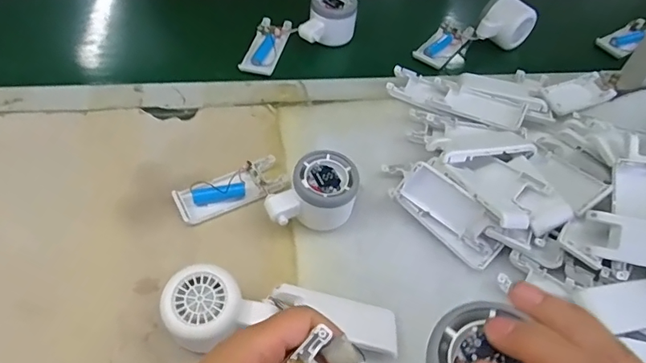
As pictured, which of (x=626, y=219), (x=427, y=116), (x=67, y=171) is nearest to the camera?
(x=626, y=219)

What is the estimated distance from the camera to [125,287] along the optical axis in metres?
0.392

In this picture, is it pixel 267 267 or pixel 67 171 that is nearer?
pixel 267 267

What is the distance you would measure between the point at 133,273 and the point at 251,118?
0.211 metres

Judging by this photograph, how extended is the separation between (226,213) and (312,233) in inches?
3.30

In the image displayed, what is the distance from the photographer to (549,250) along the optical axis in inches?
16.69

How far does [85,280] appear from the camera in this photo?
0.398 m

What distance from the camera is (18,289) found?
15.56 inches

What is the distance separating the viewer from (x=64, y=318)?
1.243ft

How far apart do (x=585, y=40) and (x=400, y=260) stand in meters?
0.481

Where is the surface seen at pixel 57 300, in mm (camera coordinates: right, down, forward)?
(-223, 100, 389)

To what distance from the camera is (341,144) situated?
50.9 cm

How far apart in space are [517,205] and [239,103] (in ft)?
1.047

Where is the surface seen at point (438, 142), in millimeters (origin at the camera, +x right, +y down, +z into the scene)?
(117, -40, 473)

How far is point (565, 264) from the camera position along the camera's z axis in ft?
1.381

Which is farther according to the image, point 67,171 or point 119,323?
point 67,171

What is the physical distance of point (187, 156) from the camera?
481 millimetres

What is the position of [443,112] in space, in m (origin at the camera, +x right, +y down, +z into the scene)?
(0.136, -0.078, 0.523)

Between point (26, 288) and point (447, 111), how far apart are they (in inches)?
17.56

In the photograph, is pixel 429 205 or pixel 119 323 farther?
pixel 429 205

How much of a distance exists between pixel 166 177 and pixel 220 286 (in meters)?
0.163

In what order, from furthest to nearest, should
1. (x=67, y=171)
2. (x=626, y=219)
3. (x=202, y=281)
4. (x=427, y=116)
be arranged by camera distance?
(x=427, y=116) → (x=67, y=171) → (x=626, y=219) → (x=202, y=281)

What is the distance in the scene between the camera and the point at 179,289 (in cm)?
34.2
